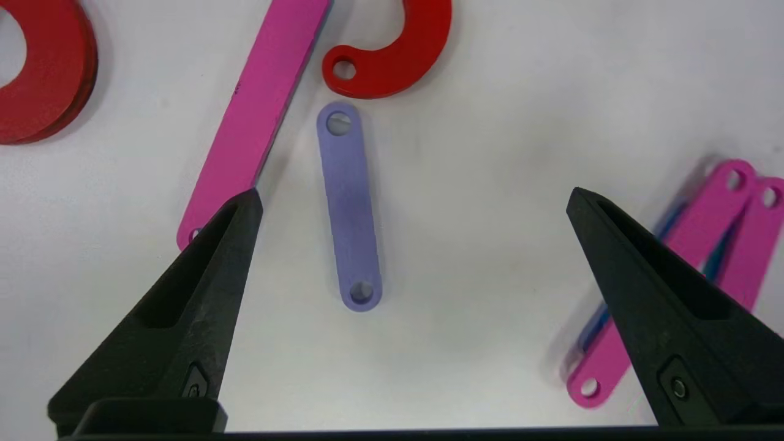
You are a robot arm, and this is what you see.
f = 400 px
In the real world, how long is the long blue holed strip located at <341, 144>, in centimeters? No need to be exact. 9 cm, roughly.
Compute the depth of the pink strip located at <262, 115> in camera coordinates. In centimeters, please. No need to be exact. 16 cm from the camera.
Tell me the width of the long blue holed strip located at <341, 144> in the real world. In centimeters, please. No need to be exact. That'd be about 2 cm.
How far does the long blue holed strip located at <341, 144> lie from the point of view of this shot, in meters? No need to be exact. The camera is 0.16 m from the long blue holed strip located at <341, 144>.
